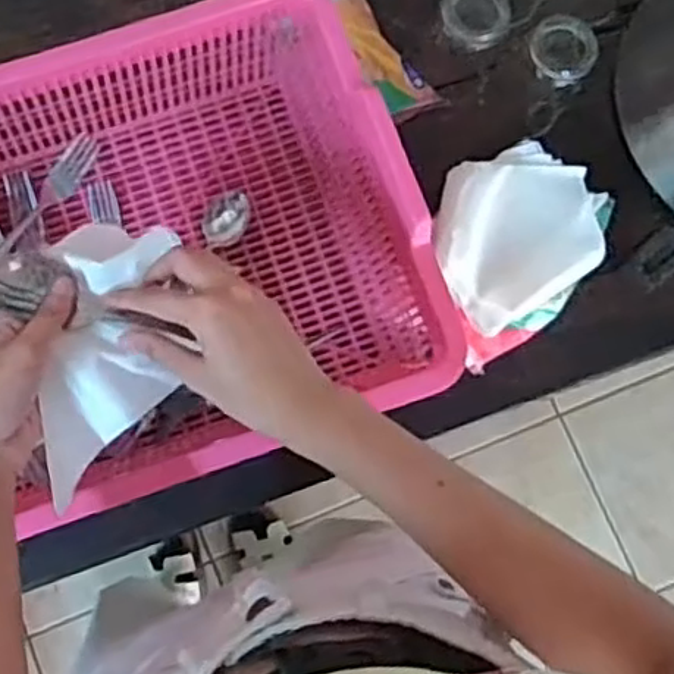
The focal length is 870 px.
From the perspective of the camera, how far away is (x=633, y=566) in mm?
1407

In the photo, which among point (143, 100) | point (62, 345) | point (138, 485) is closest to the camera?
point (62, 345)

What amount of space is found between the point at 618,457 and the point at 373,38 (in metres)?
0.940

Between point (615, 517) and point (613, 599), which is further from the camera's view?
point (615, 517)

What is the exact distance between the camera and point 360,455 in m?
0.455

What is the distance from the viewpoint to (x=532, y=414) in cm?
139.5

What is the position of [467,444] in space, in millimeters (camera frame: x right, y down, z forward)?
(189, 158, 1349)

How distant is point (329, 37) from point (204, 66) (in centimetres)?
12.8

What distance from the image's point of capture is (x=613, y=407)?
1433 millimetres

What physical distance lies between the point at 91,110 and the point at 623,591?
0.495 meters

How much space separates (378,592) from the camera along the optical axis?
1.471ft

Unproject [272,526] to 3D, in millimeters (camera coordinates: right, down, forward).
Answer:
(-100, 279, 1295)

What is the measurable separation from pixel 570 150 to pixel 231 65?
287mm

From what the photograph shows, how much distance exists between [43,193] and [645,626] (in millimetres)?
497

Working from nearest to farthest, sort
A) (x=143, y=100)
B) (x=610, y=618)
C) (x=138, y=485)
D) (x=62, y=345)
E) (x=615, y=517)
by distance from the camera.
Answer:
(x=610, y=618) < (x=62, y=345) < (x=138, y=485) < (x=143, y=100) < (x=615, y=517)

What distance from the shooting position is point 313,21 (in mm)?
605

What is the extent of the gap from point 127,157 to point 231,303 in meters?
0.274

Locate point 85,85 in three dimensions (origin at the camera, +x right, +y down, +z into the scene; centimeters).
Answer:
(-19.8, -19.8, 65.5)

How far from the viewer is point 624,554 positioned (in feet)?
4.585

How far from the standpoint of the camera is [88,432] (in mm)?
502

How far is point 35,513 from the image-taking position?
500 mm

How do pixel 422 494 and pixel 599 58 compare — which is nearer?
pixel 422 494

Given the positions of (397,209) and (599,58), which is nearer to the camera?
(397,209)
